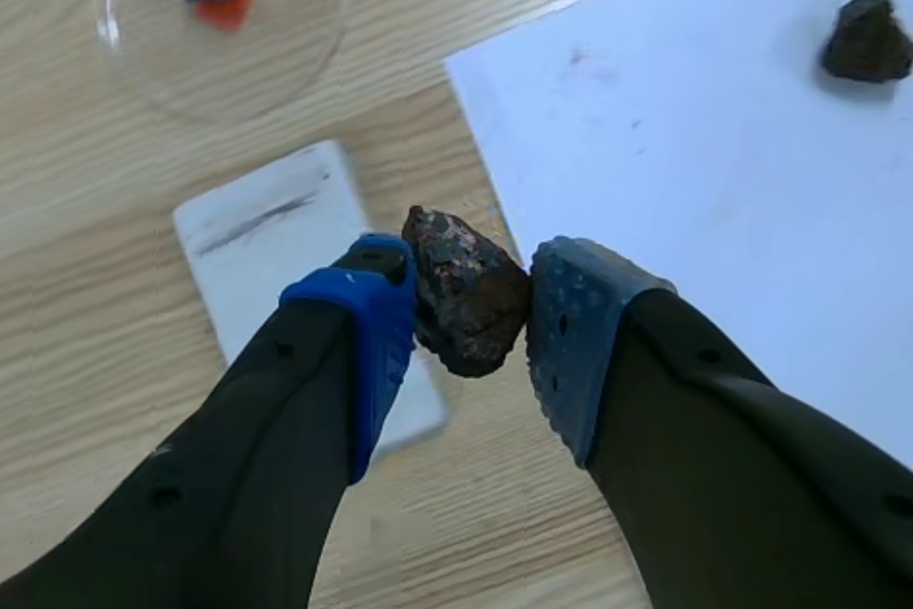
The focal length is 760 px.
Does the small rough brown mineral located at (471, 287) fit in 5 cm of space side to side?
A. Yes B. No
A

